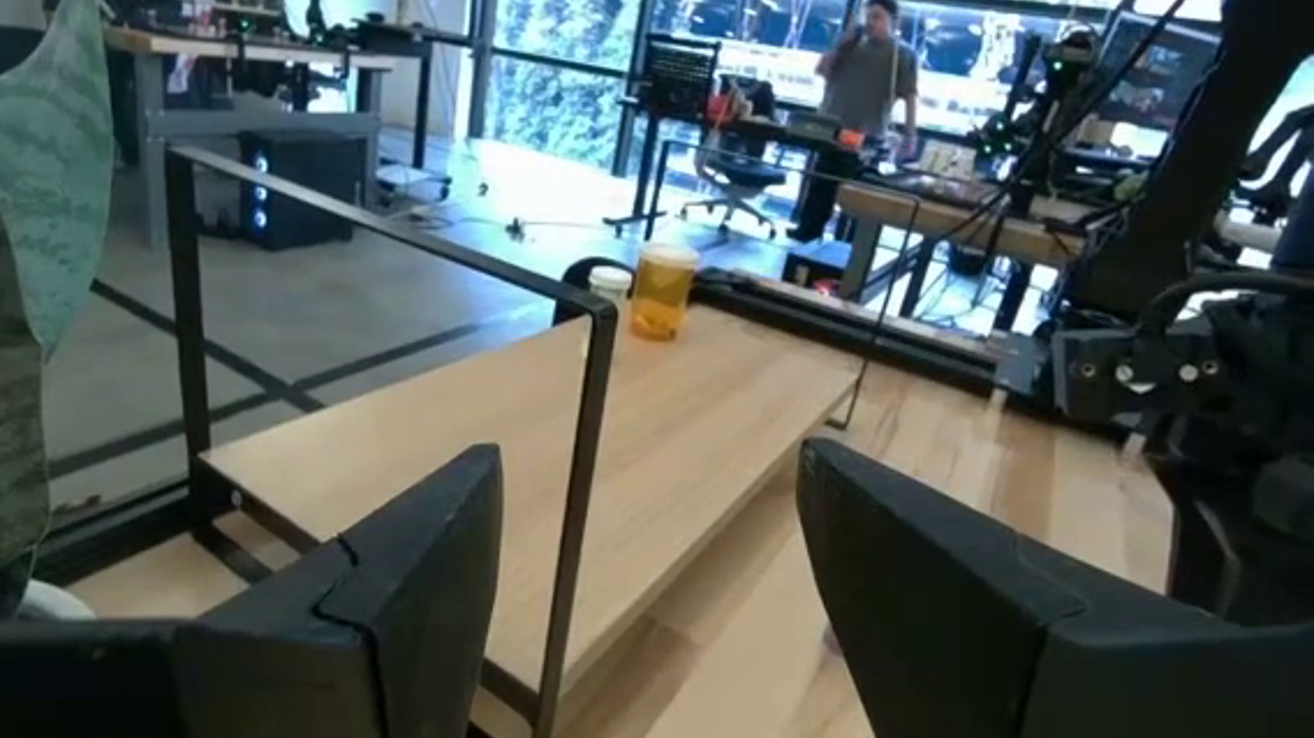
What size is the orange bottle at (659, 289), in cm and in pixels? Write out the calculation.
Physical size ≈ 7.0 cm
Edge pixels: (648, 336), (671, 246)
Size in pixels = √((671 - 648)² + (336 - 246)²) = 93 px
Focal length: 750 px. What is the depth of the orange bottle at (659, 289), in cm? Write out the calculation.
Depth = focal length × physical size / size in pixels = 750 × 7.0 / 93 = 56.5 cm
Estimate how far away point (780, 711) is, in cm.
30.9
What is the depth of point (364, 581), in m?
0.065
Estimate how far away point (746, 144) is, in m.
3.707
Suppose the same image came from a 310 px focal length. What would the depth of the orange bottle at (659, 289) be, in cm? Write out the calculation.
Depth = focal length × physical size / size in pixels = 310 × 7.0 / 93 = 23.3 cm
